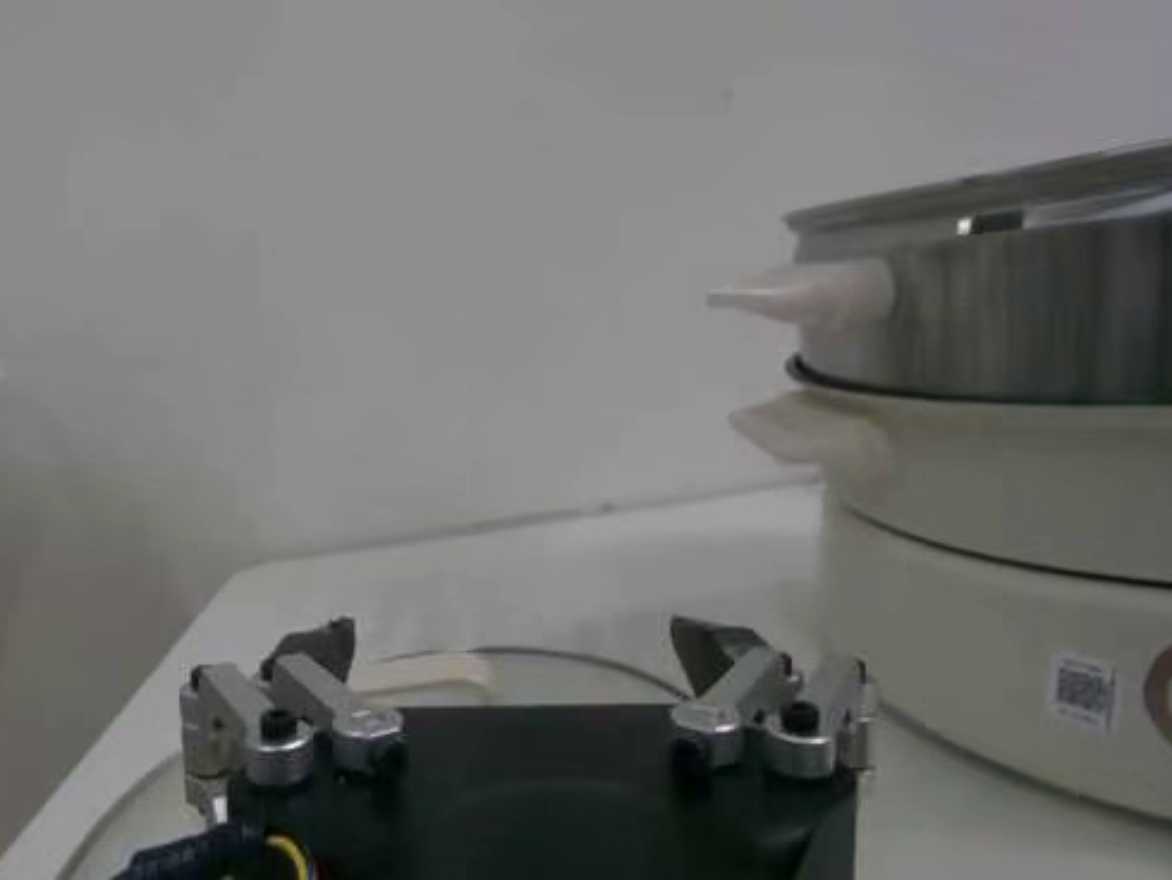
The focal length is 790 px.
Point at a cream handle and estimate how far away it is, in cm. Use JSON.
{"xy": [814, 295], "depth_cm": 29.4}
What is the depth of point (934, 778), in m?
0.298
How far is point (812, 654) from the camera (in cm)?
40.7
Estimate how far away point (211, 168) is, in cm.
62.6
